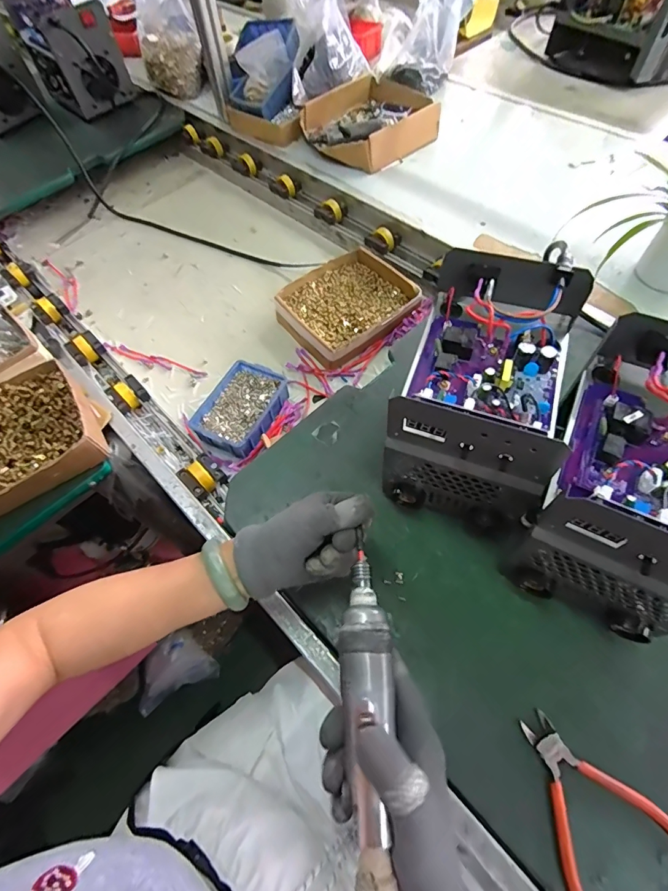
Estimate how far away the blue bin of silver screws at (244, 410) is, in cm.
67.3
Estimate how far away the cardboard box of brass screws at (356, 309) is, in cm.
77.2
